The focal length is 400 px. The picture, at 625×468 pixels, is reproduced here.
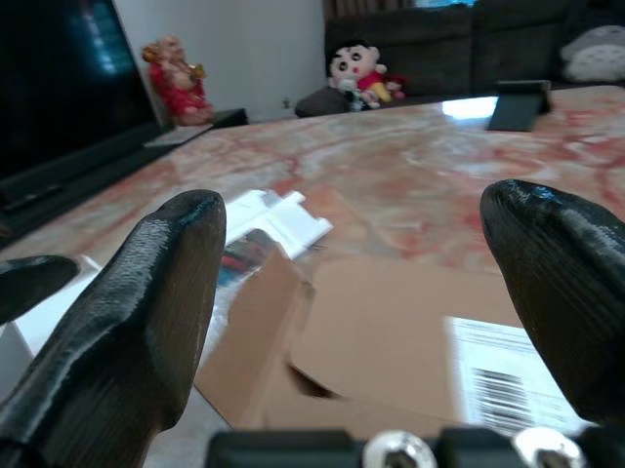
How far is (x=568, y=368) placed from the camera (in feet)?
0.232

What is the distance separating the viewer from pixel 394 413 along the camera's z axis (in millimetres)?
200

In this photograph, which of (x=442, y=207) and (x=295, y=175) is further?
(x=295, y=175)

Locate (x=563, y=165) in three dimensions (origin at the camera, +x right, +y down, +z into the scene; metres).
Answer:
(0.299, -0.076, 0.459)

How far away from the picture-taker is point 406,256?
1.145 feet

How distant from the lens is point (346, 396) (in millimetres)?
217

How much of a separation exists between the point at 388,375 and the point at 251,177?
45.2cm

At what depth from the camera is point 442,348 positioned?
0.231 meters

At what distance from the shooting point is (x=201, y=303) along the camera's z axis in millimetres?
81

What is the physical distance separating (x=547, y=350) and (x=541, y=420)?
0.135m

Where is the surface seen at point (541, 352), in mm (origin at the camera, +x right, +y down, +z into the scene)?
(47, 25, 80)

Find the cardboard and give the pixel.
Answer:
(390, 331)

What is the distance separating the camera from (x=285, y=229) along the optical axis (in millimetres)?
393

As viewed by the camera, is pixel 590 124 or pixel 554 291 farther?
pixel 590 124

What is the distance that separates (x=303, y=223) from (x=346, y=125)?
0.456 m

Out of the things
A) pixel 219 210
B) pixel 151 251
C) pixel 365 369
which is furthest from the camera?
pixel 365 369

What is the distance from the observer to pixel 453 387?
0.204m

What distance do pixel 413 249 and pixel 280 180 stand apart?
10.92 inches

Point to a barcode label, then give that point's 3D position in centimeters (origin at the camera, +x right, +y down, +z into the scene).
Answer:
(498,375), at (10.0, 7.7, 20.6)
